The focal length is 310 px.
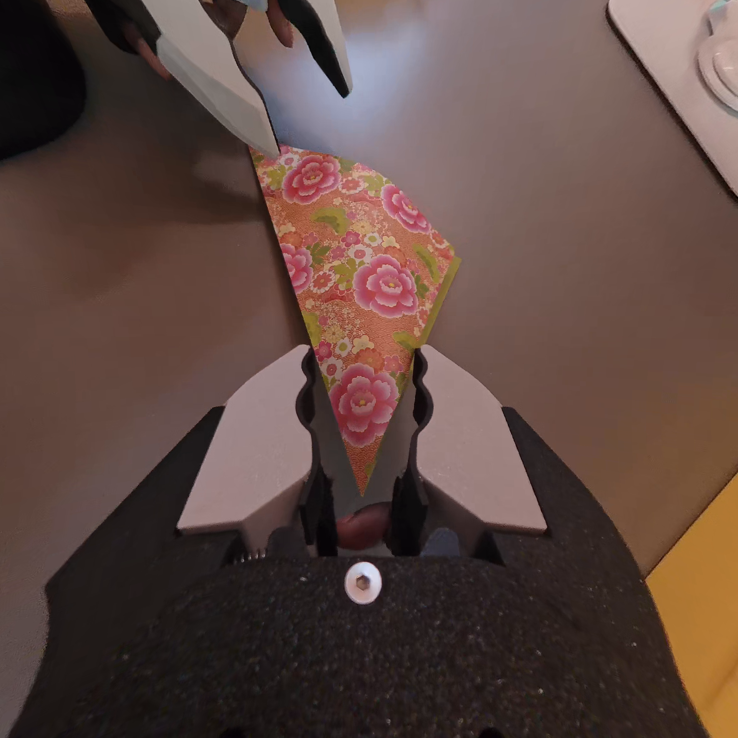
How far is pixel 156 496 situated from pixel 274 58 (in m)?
0.268

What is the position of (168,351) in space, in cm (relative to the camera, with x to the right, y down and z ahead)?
(-10.2, -0.9, 15.8)

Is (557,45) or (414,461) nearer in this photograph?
(414,461)

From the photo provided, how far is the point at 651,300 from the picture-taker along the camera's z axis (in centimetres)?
21.3

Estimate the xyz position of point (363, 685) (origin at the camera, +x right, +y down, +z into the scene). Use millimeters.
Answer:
(-1, 41, 40)

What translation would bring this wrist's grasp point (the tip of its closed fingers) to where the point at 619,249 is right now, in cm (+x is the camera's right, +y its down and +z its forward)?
(17.8, -7.6, 7.3)

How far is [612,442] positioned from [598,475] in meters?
0.022

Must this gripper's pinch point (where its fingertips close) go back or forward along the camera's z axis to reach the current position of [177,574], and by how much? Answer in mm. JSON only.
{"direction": "back", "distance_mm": 90}

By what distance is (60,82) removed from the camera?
0.537ft

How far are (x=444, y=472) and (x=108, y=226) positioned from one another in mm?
207

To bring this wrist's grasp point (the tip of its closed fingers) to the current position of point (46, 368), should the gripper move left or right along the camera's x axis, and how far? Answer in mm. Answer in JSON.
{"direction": "left", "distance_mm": 152}

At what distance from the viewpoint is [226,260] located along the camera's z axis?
0.172 metres

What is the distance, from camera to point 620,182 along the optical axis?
23.0 cm

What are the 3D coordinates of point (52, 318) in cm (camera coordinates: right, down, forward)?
(-15.5, -2.5, 15.2)

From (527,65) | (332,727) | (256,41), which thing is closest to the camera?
(332,727)

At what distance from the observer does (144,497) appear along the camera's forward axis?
0.218 ft

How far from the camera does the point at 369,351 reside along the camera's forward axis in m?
0.134

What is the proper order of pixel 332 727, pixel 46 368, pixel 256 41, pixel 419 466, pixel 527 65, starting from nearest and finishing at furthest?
pixel 332 727, pixel 419 466, pixel 46 368, pixel 256 41, pixel 527 65

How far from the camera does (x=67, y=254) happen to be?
159 millimetres

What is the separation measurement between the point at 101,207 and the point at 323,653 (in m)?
0.223

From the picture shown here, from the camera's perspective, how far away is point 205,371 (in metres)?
0.159

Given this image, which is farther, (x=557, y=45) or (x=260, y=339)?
(x=557, y=45)

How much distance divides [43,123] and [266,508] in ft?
0.783

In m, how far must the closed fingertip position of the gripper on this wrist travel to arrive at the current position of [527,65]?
0.273

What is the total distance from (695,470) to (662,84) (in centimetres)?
30.2

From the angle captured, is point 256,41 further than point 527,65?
No

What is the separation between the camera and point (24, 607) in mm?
129
